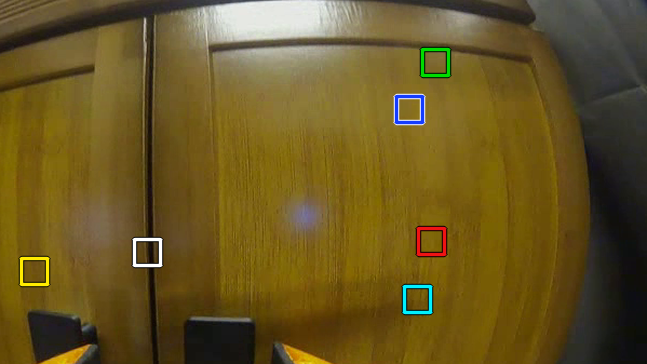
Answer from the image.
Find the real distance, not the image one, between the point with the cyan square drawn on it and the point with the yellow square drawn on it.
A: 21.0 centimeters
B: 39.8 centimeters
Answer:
A
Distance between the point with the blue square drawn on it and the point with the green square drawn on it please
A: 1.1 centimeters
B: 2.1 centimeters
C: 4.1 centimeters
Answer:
C
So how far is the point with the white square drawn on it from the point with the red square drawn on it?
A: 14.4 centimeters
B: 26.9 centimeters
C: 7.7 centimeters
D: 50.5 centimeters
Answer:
A
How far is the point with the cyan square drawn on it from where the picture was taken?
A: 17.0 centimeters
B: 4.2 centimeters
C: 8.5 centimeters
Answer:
A
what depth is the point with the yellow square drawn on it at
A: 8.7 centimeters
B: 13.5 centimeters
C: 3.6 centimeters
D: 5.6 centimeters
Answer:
B
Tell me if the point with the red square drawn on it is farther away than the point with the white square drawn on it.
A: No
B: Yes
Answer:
B
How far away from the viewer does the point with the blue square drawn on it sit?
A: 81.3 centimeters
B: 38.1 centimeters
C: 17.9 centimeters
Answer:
C
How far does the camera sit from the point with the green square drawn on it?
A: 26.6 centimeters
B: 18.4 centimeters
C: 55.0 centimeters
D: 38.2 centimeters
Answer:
B
